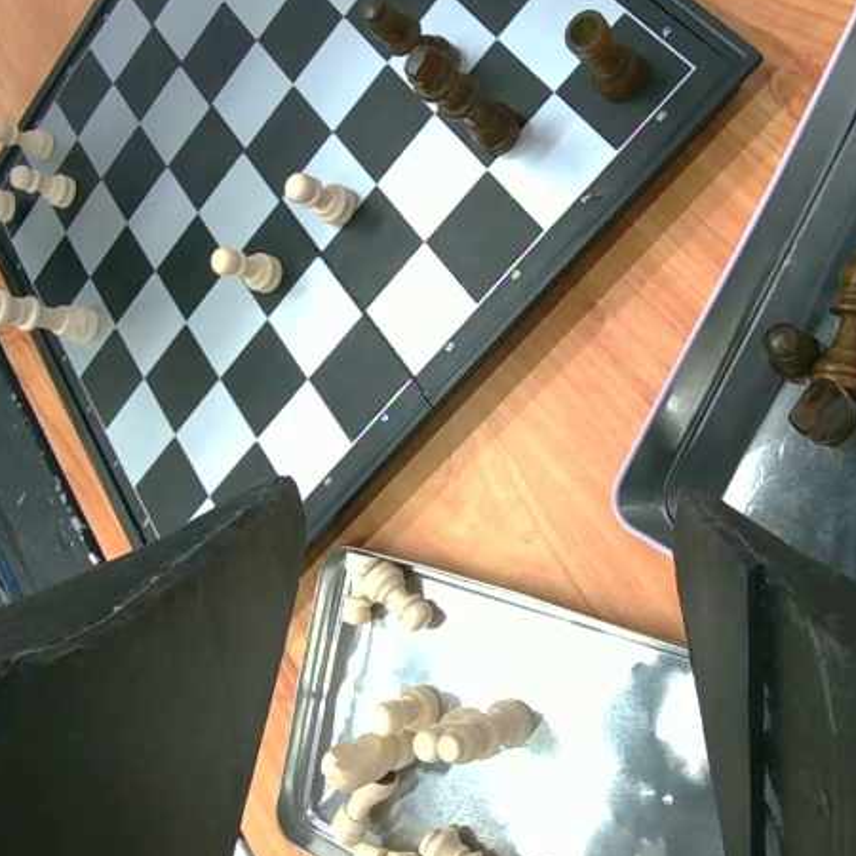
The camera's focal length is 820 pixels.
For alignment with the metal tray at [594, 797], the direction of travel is right.
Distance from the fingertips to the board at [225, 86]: 300 millimeters.
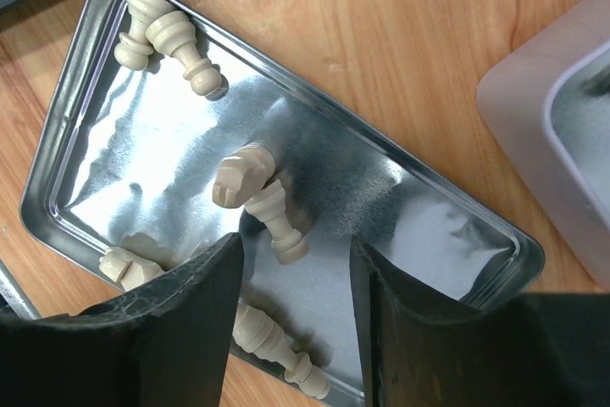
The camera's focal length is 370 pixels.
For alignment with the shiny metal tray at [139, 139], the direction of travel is left.
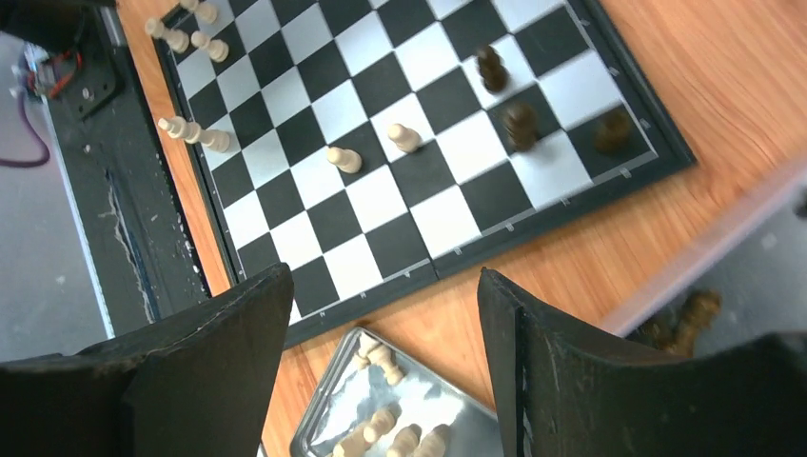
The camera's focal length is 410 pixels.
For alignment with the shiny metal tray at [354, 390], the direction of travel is left.
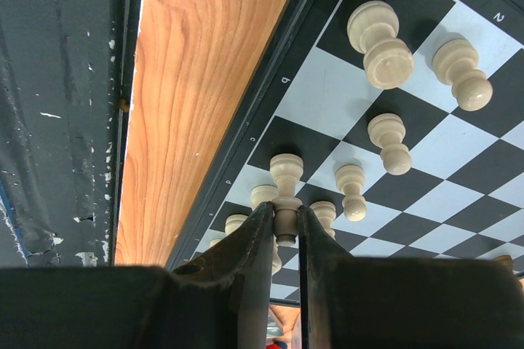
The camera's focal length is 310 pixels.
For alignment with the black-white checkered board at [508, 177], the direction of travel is right.
